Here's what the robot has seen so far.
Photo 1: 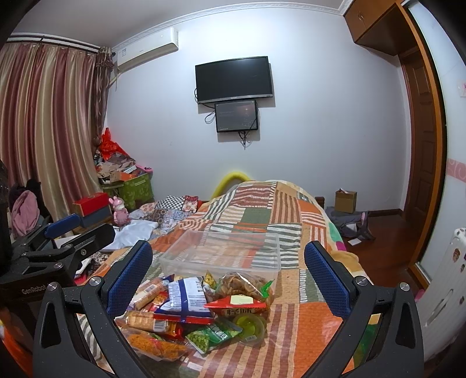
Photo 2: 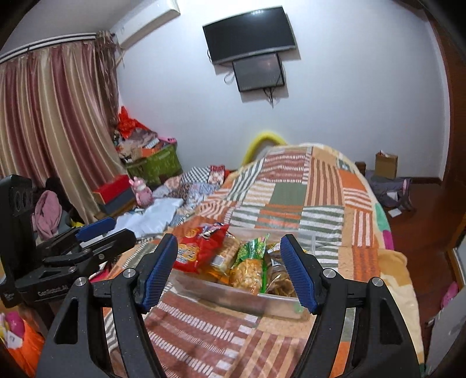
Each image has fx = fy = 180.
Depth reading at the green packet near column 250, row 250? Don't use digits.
twenty-nine centimetres
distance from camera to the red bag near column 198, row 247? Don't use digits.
twenty-nine centimetres
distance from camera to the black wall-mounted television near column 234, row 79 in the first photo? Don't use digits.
one hundred forty-five centimetres
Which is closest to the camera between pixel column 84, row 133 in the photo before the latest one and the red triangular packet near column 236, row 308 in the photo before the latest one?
the red triangular packet near column 236, row 308 in the photo before the latest one
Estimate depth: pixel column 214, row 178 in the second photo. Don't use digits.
one hundred fifteen centimetres
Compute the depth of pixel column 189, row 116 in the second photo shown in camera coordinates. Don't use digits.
one hundred sixty-eight centimetres
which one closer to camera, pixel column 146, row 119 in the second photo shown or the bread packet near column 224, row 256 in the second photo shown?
the bread packet near column 224, row 256 in the second photo shown
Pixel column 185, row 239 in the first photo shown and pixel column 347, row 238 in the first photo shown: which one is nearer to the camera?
pixel column 185, row 239 in the first photo shown
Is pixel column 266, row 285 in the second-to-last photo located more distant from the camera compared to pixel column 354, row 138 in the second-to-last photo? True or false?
false
